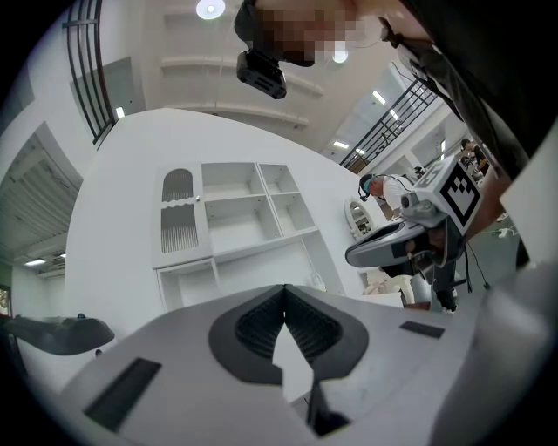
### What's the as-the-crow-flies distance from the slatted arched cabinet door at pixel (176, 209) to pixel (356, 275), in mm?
around 1567 millimeters

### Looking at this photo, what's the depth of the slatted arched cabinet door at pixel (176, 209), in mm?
around 597 millimeters

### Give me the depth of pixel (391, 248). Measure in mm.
around 126 millimeters

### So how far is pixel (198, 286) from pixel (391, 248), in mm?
around 935 millimeters

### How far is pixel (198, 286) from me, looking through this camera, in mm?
around 692 millimeters

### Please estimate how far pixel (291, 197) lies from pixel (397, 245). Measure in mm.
around 929 millimeters

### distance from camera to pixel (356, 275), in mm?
around 1173 millimeters

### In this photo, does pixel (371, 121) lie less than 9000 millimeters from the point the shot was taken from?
yep

